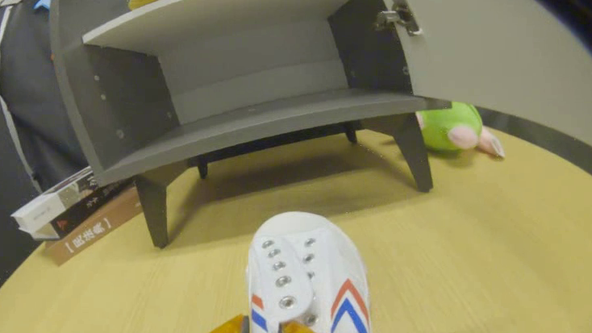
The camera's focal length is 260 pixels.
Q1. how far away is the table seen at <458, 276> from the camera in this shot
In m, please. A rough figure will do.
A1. around 0.15 m

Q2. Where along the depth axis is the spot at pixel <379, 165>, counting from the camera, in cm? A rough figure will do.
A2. around 39 cm

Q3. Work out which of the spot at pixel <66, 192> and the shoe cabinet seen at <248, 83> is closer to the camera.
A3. the spot at pixel <66, 192>

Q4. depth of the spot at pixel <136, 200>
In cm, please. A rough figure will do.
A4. around 39 cm

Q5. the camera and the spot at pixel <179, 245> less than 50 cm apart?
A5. yes

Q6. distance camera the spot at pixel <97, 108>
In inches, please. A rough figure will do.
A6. around 9 in

